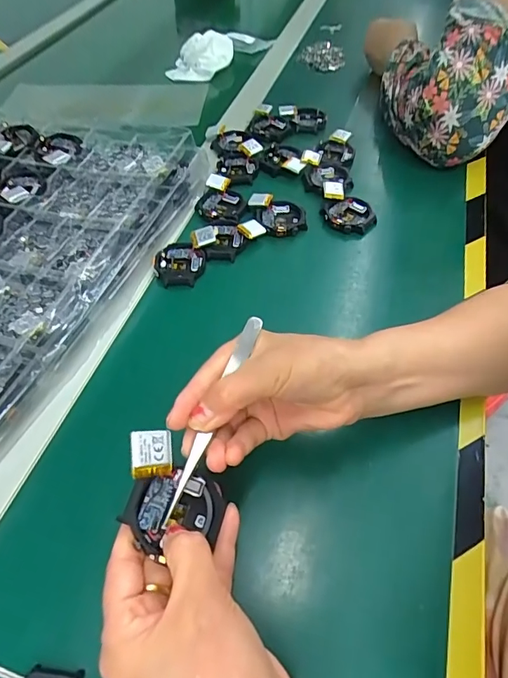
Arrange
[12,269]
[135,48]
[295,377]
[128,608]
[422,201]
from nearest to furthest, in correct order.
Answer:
1. [128,608]
2. [295,377]
3. [12,269]
4. [422,201]
5. [135,48]

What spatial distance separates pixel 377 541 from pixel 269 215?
1.059 ft

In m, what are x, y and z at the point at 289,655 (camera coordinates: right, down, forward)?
(0.021, 0.186, 0.263)

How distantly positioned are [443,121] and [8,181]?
18.11 inches

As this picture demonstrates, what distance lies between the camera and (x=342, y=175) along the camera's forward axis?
51.1 cm

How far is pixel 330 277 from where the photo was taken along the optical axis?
0.43 metres

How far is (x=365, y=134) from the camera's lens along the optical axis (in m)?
0.71

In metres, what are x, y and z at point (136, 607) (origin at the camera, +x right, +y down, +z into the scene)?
(-0.053, 0.120, 0.201)

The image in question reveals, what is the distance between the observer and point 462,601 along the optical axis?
10.29 inches

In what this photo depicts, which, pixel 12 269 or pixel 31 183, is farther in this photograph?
pixel 31 183

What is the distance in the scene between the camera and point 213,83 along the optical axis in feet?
2.27

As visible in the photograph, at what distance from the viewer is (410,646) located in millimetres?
262

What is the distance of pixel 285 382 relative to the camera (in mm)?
249

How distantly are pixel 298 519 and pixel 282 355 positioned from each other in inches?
5.07

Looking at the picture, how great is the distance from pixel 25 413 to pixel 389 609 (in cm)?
28.4

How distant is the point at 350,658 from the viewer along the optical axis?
0.26m

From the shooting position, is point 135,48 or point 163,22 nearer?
point 163,22

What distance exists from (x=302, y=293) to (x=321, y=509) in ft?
0.65

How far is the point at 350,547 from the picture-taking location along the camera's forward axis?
0.30m

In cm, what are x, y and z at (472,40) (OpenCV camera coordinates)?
(21.7, -29.7, 44.4)

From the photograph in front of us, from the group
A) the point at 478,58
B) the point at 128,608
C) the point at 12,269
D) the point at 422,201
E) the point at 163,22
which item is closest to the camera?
the point at 128,608

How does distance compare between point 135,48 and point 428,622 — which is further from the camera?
point 135,48

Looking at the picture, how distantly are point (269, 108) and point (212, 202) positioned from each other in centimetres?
19.3
